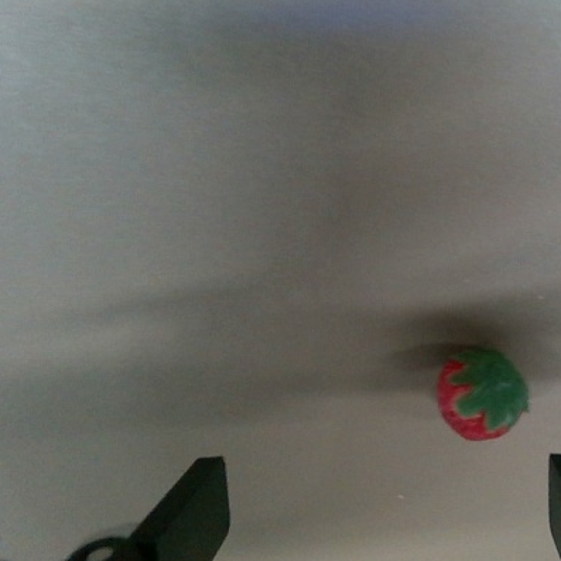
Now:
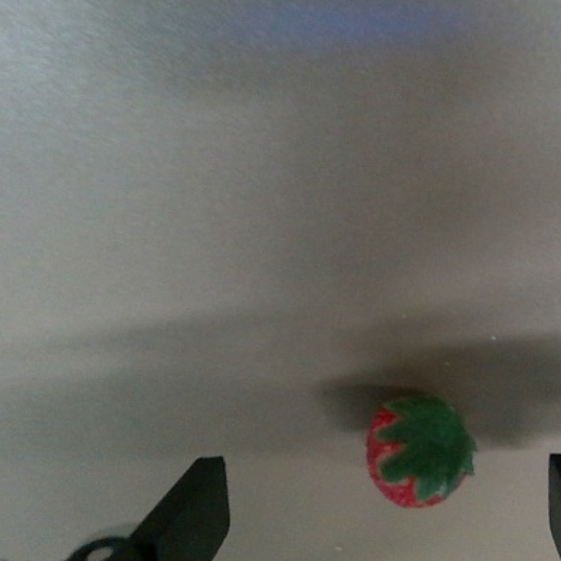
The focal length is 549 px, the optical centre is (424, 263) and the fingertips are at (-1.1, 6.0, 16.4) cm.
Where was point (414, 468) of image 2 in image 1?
[484, 404]
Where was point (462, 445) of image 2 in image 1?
[521, 385]
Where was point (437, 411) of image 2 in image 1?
[498, 359]
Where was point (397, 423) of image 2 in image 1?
[467, 369]
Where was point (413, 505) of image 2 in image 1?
[481, 436]
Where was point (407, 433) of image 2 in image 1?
[476, 377]
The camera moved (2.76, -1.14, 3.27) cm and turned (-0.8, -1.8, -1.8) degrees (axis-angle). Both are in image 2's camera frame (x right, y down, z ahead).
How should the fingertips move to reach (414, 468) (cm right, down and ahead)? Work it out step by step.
Same point in image 1: (484, 404)
Lens distortion: small
Without the rotation = (484, 404) rotated by (0.8, 1.8, 1.8) degrees = (497, 398)
Parallax in x = 497 - 414 = 83 px
Pixels from centre = 497 - 424 = 73 px
Depth = (focal length × move right - pixels from centre × move ahead) / parallax = (549 × 2.76 - 73 × 3.27) / 83 = (1515.24 - 238.71) / 83 = 1276.53 / 83 = 15.4 cm
Right of the camera = (x - centre x) × depth / focal length = (414 - 424) × 15.4 / 549 = -0.3 cm
Down from the camera = (y - centre y) × depth / focal length = (468 - 263) × 15.4 / 549 = 5.8 cm
Offset = (right, down, depth) - fingertips = (-0.3, 5.8, 15.4) - (-1.1, 6.0, 16.4) = (0.8, -0.2, -1.0) cm
Is that point where the fingertips would close? yes
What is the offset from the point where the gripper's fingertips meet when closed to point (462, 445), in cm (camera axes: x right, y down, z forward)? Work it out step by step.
Same point in image 1: (521, 385)
Lens distortion: small
Without the rotation = (521, 385) rotated by (0.8, 1.8, 1.8) degrees = (535, 381)
Parallax in x = 535 - 462 = 73 px
Pixels from centre = 535 - 424 = 111 px
Depth = (focal length × move right - pixels from centre × move ahead) / parallax = (549 × 2.76 - 111 × 3.27) / 73 = (1515.24 - 362.97) / 73 = 1152.27 / 73 = 15.8 cm
Right of the camera = (x - centre x) × depth / focal length = (462 - 424) × 15.8 / 549 = 1.1 cm
Down from the camera = (y - centre y) × depth / focal length = (445 - 263) × 15.8 / 549 = 5.2 cm
Offset = (right, down, depth) - fingertips = (1.1, 5.2, 15.8) - (-1.1, 6.0, 16.4) = (2.2, -0.8, -0.6) cm
Is that point where the fingertips would close? maybe
